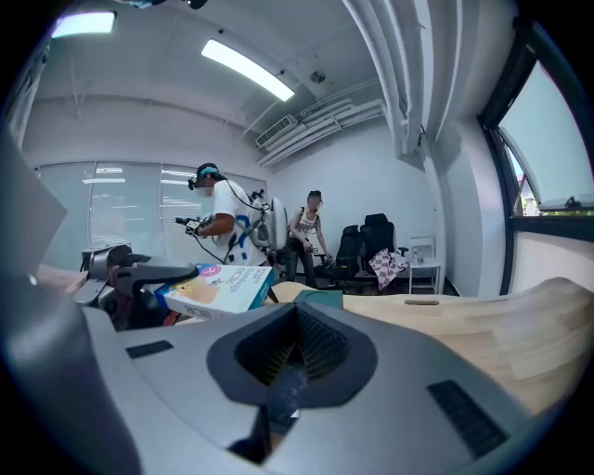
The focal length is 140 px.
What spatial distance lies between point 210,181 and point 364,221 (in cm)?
226.6

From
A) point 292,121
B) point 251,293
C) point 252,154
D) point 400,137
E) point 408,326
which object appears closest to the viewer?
point 251,293

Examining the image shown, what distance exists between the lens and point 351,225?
2.213 meters

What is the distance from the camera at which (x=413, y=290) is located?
62.10 inches

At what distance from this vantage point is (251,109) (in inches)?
85.53

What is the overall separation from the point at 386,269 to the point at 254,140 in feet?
12.810

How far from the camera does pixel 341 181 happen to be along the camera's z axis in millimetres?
2467

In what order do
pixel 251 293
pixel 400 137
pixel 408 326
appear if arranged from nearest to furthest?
1. pixel 251 293
2. pixel 408 326
3. pixel 400 137

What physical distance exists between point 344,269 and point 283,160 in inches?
117.45

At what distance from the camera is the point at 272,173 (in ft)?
11.536

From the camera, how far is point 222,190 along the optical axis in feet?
2.560

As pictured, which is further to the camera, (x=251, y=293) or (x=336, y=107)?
(x=336, y=107)

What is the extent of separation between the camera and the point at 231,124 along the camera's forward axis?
2.619 metres

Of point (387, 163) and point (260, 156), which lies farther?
point (260, 156)

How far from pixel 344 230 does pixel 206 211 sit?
2.483m

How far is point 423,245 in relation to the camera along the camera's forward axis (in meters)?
1.653

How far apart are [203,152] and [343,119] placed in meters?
2.674

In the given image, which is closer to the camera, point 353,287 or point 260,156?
point 353,287

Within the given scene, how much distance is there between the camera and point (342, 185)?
2.464 meters

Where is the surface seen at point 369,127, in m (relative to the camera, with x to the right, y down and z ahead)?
(1.330, -1.949, 2.006)

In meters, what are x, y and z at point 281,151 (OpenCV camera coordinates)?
(-0.329, -1.814, 2.789)

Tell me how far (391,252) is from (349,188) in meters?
1.308

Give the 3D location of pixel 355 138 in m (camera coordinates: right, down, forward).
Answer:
(1.089, -1.794, 2.205)
